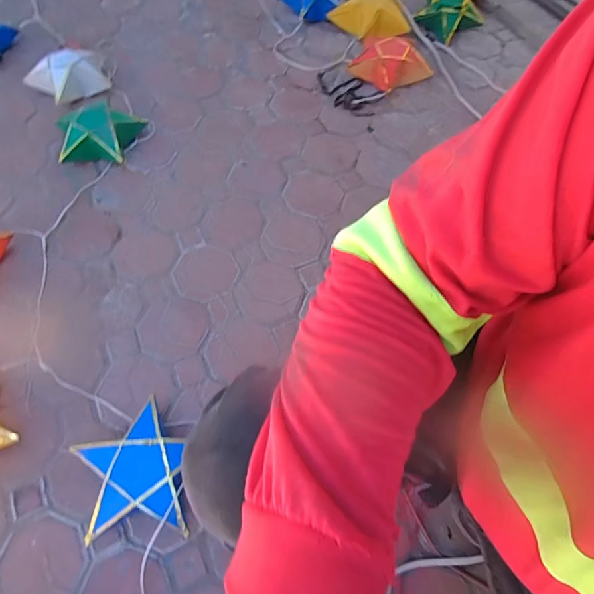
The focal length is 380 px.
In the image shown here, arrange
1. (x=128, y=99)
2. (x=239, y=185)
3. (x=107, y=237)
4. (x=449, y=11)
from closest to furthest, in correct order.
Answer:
(x=107, y=237) → (x=239, y=185) → (x=128, y=99) → (x=449, y=11)

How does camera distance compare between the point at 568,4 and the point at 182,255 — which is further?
the point at 568,4

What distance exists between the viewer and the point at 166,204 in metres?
1.051

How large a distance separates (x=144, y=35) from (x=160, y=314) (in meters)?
1.051

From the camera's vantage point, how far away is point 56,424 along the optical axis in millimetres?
746

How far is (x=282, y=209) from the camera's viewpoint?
3.355ft

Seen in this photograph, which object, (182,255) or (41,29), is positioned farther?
(41,29)

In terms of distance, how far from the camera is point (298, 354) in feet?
0.767

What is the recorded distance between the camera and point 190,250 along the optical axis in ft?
3.104

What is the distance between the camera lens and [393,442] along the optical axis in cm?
19.5

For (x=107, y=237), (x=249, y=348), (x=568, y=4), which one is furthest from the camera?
(x=568, y=4)

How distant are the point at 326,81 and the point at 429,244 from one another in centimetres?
123.9

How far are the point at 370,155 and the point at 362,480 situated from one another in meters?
1.122

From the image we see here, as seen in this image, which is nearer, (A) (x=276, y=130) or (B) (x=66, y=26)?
(A) (x=276, y=130)

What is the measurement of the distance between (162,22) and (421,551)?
1.739 metres

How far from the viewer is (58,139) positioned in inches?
43.20

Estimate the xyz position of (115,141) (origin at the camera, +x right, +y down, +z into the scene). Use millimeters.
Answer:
(-490, -414, 1045)

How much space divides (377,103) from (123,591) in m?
1.376

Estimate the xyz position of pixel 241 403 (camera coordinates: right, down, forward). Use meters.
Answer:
(-0.039, 0.075, 0.259)

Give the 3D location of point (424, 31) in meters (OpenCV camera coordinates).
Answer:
(0.429, -0.891, 1.383)

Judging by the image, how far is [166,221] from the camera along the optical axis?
1035 millimetres

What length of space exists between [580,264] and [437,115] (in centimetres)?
123.4

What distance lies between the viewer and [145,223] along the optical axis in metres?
1.012
